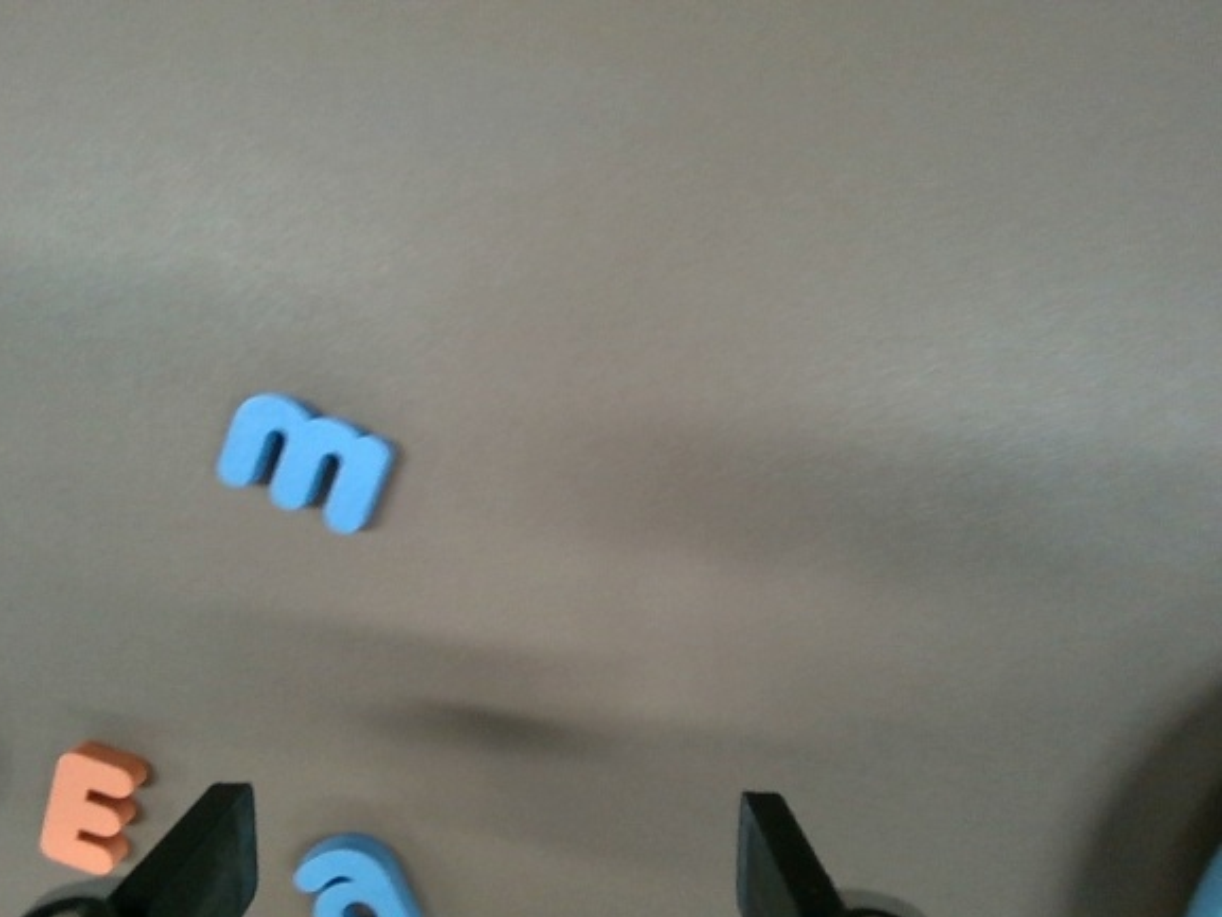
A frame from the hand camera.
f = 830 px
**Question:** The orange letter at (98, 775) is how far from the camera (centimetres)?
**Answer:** Roughly 21.0 cm from the viewpoint.

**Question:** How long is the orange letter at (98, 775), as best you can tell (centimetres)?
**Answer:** Somewhere around 3.3 cm.

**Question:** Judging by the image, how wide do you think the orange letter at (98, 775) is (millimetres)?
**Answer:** 22 mm or so.

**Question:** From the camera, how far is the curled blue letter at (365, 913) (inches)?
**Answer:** Approximately 8.7 in.

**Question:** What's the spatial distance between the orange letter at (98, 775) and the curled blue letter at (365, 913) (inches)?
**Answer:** Around 3.1 in, point to point.

